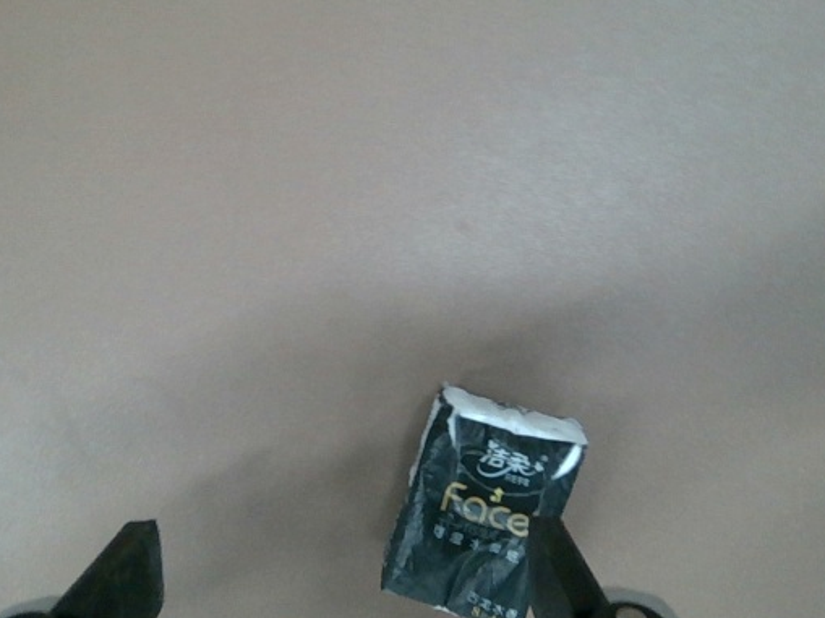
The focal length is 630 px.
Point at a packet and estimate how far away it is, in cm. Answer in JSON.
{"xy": [496, 464], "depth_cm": 21.3}
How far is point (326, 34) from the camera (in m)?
0.235
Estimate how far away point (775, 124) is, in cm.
21.7
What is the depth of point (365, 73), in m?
0.234
